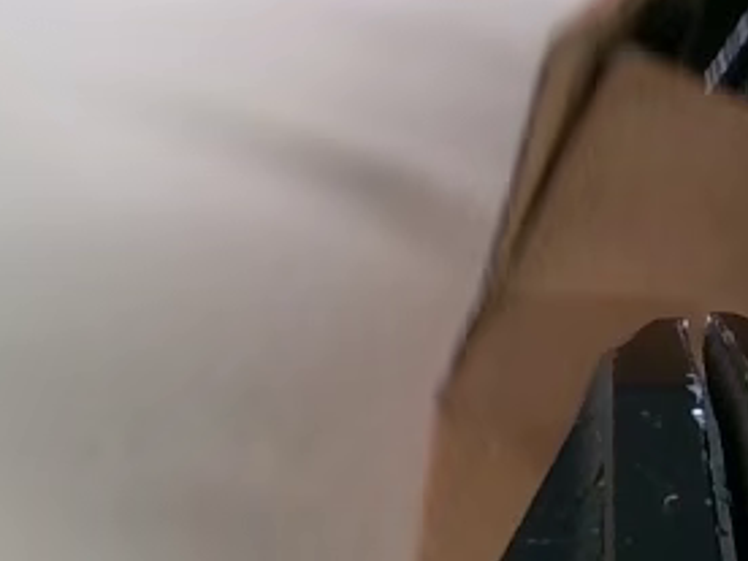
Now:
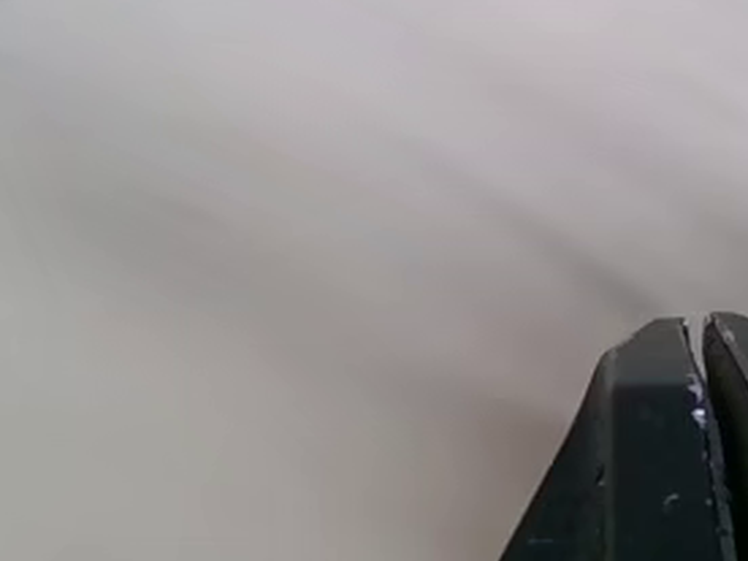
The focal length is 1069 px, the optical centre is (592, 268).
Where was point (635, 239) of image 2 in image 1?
[349, 14]
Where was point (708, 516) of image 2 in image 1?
on the gripper
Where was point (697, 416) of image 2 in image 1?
on the gripper
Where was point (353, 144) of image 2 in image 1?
out of view
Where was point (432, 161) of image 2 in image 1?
out of view
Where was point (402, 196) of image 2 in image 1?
out of view
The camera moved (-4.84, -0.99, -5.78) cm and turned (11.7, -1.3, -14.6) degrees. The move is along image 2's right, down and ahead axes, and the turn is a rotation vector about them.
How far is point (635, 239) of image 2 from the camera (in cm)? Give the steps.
Match in image 1: (349, 14)
Lens distortion: small
Corrected for the turn = (349, 14) rotated by (-11.7, 1.3, 14.6) degrees = (424, 188)
Shift in x = 424 − 635 = -211 px
Pixels from centre = 424 − 592 = -168 px
Depth = (focal length × move right − pixels from centre × move ahead) / shift = (1069 × (-4.84) − (-168) × (-5.78)) / (-211) = (-5173.96 − 971.04) / (-211) = -6145 / (-211) = 29.1 cm
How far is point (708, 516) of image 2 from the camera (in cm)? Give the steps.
Match in image 1: it moves with the camera, so can't triangulate
Depth by eye ≈ 6.5 cm
